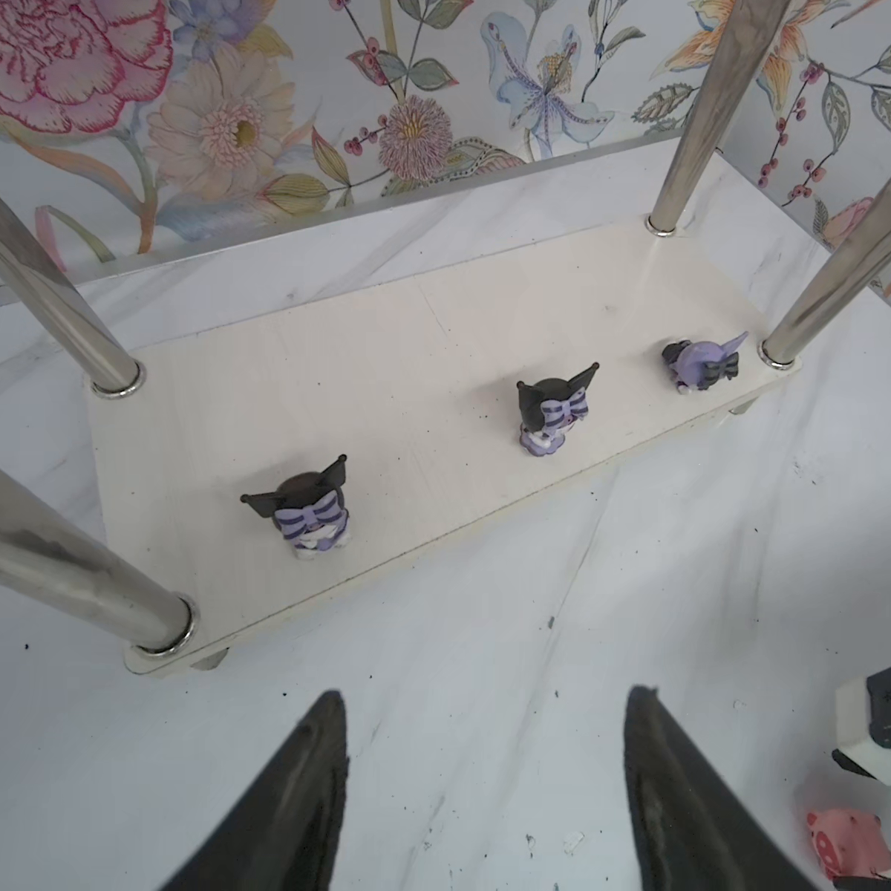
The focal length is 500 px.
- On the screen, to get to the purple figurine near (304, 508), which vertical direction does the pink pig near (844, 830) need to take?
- up
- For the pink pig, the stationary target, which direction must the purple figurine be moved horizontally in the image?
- right
